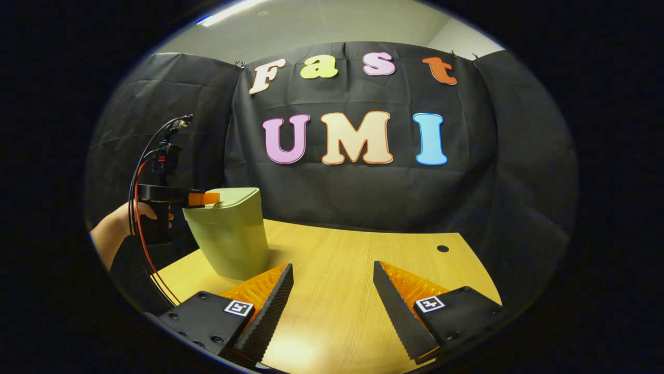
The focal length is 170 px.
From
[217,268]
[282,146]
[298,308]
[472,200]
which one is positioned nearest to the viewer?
[298,308]

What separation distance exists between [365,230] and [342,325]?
0.662m

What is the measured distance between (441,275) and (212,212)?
0.688m

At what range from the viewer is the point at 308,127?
2.884 ft

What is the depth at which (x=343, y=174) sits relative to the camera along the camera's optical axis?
34.67 inches

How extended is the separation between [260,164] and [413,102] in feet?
3.308

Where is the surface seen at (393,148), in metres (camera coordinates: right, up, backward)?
(0.329, 0.307, -0.767)

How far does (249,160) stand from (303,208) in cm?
52.7

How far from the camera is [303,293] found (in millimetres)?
414

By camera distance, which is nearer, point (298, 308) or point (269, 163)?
point (298, 308)

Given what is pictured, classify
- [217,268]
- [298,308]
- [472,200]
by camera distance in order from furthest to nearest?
[472,200], [217,268], [298,308]

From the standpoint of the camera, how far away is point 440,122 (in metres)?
0.646

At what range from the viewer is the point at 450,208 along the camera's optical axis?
0.737 metres

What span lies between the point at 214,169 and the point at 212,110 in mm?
491

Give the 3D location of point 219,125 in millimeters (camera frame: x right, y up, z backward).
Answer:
(-773, 630, -930)

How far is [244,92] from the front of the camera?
89.6 centimetres

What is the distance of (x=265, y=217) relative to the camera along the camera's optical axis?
111.1cm

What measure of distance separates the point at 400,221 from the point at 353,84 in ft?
2.964

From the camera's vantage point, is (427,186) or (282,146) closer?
(427,186)

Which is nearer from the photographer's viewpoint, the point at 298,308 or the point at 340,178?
the point at 298,308

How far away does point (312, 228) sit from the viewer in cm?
84.7

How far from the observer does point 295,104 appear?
86.2cm

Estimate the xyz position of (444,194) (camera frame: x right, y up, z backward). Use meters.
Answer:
(0.607, 0.052, -0.732)
